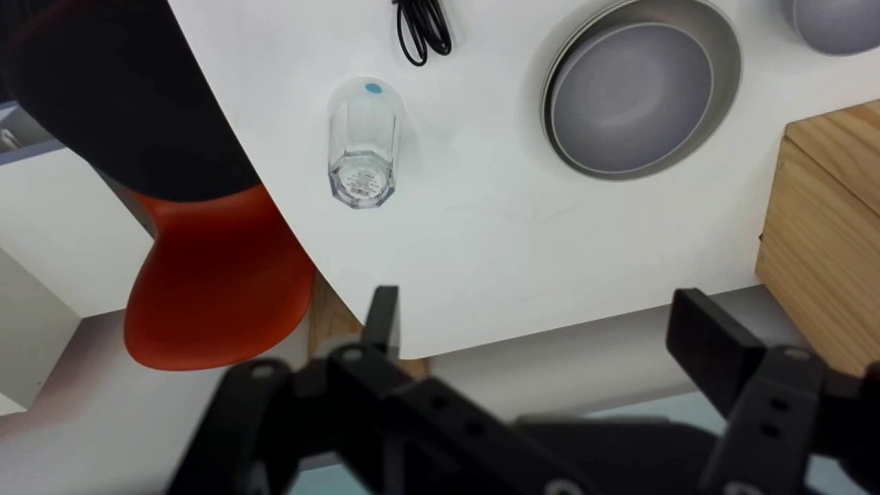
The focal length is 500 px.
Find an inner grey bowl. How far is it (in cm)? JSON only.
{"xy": [658, 95], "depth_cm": 61.5}
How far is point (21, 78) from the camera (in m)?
0.853
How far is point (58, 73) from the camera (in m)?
0.851
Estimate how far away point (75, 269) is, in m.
1.180
